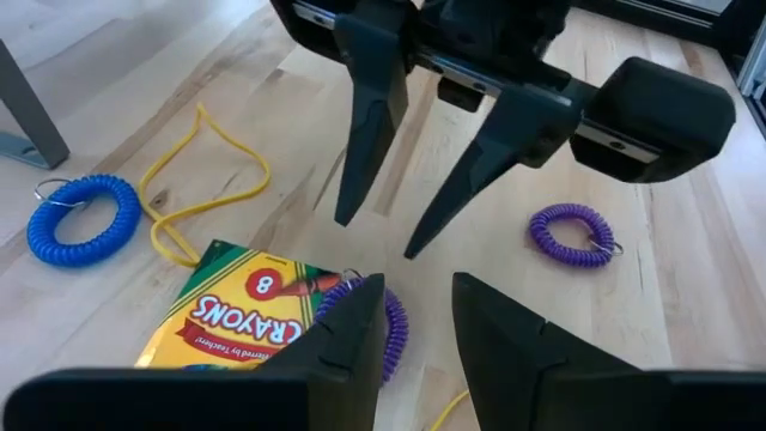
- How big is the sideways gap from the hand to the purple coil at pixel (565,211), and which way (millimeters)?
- Right by 111 millimeters
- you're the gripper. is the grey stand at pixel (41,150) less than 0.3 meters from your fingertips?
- Yep
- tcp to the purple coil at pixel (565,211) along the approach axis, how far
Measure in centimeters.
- 15.2 centimeters
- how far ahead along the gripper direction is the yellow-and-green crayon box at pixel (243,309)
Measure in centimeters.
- 5.9 centimeters
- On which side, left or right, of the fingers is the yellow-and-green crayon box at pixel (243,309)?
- Left
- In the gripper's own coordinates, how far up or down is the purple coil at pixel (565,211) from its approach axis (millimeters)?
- Down by 29 millimeters
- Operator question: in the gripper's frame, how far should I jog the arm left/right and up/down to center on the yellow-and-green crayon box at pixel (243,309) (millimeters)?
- Left by 77 millimeters, then down by 46 millimeters
